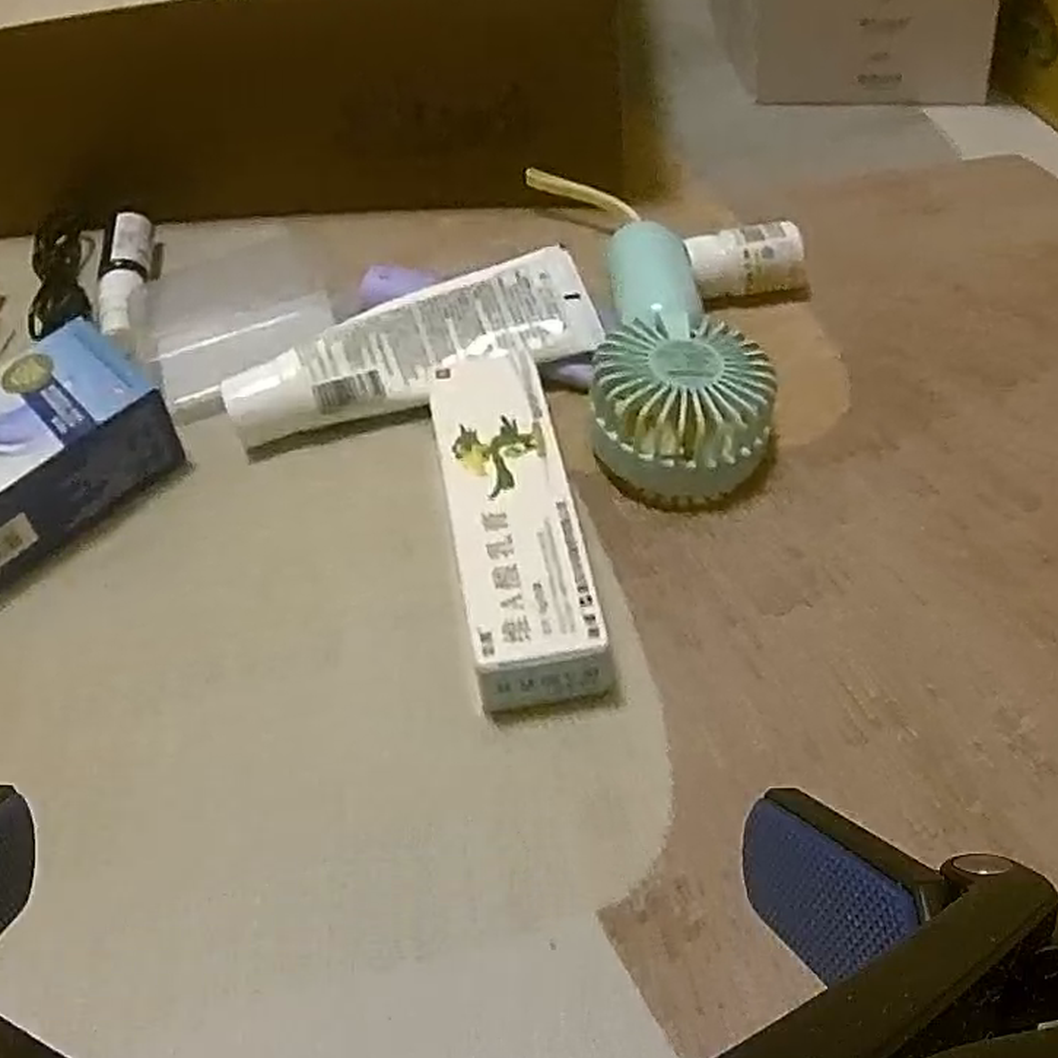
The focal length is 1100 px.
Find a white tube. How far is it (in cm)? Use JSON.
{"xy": [371, 365], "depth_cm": 39.5}
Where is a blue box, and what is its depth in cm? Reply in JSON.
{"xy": [45, 444], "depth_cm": 36.8}
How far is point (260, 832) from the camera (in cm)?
30.9
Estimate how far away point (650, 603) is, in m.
0.338
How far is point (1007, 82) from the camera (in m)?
0.500
